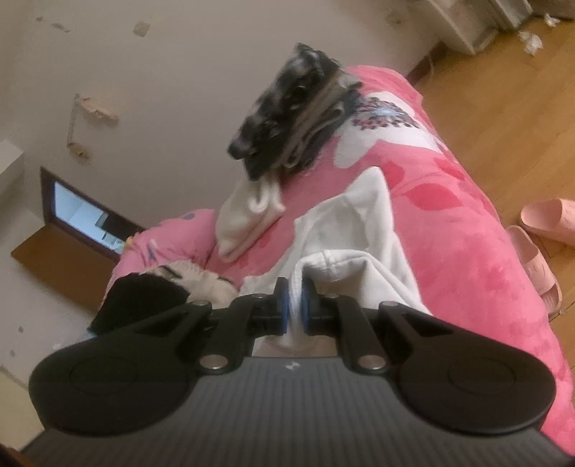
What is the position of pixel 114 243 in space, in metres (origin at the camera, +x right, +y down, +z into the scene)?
(-1.607, 0.148, 2.044)

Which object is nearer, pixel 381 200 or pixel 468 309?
pixel 468 309

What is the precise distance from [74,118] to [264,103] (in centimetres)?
173.7

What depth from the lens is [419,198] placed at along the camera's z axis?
0.797ft

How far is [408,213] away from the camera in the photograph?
0.800 ft

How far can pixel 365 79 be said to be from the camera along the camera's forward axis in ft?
1.674

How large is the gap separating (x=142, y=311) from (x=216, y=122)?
118.5 centimetres

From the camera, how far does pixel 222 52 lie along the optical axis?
3.789ft

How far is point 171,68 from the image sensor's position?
1180 mm

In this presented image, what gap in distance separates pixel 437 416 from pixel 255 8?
1.490 meters

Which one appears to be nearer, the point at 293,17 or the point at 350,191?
the point at 350,191

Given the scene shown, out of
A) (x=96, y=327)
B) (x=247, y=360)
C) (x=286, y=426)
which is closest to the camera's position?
(x=286, y=426)

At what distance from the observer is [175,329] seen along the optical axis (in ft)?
0.227

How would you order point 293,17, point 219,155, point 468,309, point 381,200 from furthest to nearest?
1. point 219,155
2. point 293,17
3. point 381,200
4. point 468,309

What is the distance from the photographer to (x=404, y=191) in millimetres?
262

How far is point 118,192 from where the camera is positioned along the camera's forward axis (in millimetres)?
1690

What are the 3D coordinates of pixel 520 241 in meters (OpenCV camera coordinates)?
(0.518, 0.033, 0.450)

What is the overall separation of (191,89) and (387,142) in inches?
52.67

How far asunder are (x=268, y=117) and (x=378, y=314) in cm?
36.9

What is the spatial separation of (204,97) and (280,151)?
45.59 inches

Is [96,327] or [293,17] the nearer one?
[96,327]

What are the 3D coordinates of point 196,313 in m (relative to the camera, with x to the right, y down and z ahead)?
(-0.031, 0.028, 0.079)

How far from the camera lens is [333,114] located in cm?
40.8
